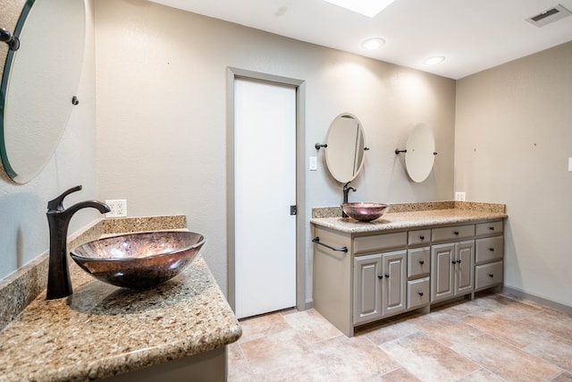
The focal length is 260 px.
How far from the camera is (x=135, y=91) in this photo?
5.92ft

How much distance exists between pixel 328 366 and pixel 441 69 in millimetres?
3137

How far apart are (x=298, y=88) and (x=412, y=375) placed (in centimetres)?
224

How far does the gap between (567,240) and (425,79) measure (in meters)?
2.05

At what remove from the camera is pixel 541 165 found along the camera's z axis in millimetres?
2486

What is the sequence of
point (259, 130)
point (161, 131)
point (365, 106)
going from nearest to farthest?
point (161, 131), point (259, 130), point (365, 106)

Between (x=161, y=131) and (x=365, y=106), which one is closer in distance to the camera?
(x=161, y=131)

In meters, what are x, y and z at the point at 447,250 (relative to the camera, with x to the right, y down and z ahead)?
(1.44, 0.53, 2.35)

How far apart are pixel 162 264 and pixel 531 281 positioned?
335 cm

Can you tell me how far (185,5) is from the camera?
1872mm

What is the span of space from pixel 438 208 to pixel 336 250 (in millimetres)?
1744

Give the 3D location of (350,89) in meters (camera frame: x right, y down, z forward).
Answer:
(0.63, -0.99, 2.55)

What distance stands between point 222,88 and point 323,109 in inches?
36.8

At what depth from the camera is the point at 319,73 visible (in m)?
2.41

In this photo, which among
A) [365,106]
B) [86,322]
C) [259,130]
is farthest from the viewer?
[365,106]

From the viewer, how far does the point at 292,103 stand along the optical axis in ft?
7.68

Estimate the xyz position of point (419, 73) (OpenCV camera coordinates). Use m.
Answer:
(1.51, -1.32, 2.97)

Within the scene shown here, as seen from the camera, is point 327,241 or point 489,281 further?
point 489,281

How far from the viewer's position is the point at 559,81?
2.38 m

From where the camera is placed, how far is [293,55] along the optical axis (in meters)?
2.31

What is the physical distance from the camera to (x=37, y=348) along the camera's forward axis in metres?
0.57

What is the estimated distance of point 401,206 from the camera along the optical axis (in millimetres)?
2836

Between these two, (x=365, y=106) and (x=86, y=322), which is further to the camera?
(x=365, y=106)
